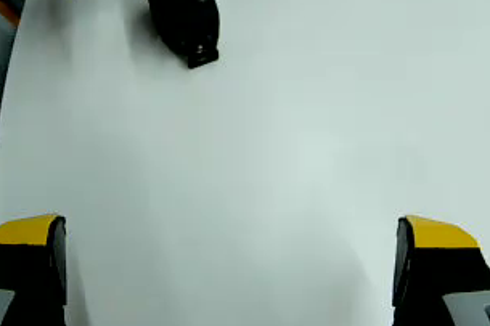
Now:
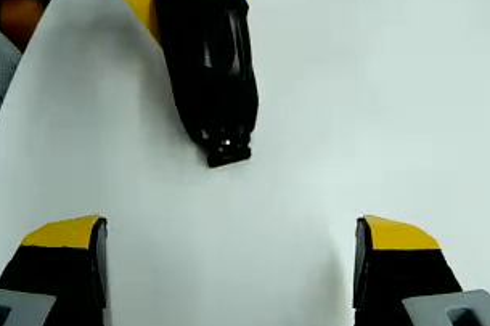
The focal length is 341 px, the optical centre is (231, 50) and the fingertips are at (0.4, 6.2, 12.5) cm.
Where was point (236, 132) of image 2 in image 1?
[205, 39]
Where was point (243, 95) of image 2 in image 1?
[207, 13]
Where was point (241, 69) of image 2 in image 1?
out of view
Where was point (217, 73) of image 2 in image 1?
out of view
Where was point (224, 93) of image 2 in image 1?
[192, 12]
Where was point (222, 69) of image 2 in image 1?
out of view
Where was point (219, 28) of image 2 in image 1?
out of view
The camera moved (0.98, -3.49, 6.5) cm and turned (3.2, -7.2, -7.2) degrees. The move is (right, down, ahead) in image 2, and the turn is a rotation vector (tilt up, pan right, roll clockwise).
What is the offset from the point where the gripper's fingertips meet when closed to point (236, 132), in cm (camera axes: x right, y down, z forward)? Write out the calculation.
Match in image 1: (205, 39)
Lens distortion: small
Corrected for the turn = (205, 39) rotated by (-3.2, 7.2, 7.2) degrees = (248, 58)
Parallax in y = 58 - 132 = -74 px
Pixels from centre = 58 - 50 = 8 px
Depth = (focal length * move down - pixels from centre * move ahead) / parallax = (341 * (-3.49) - 8 * 6.5) / (-74) = (-1190.09 - 52) / (-74) = -1242.09 / (-74) = 16.8 cm
Right of the camera = (x - centre x) * depth / focal length = (236 - 231) * 16.8 / 341 = 0.2 cm
Down from the camera = (y - centre y) * depth / focal length = (132 - 50) * 16.8 / 341 = 4.0 cm
From the fingertips = (right, down, depth) - fingertips = (0.2, 4.0, 16.8) - (0.4, 6.2, 12.5) = (-0.2, -2.2, 4.3) cm
Between the fingers? no
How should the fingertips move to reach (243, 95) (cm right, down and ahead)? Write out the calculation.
Match in image 1: (207, 13)
Lens distortion: small
Corrected for the turn = (207, 13) rotated by (-3.2, 7.2, 7.2) degrees = (253, 32)
Parallax in y = 32 - 95 = -63 px
Pixels from centre = 32 - 50 = -18 px
Depth = (focal length * move down - pixels from centre * move ahead) / parallax = (341 * (-3.49) - (-18) * 6.5) / (-63) = (-1190.09 - (-117)) / (-63) = -1073.09 / (-63) = 17.0 cm
Right of the camera = (x - centre x) * depth / focal length = (243 - 231) * 17.0 / 341 = 0.6 cm
Down from the camera = (y - centre y) * depth / focal length = (95 - 50) * 17.0 / 341 = 2.2 cm
From the fingertips = (right, down, depth) - fingertips = (0.6, 2.2, 17.0) - (0.4, 6.2, 12.5) = (0.2, -4.0, 4.5) cm
Between the fingers? no
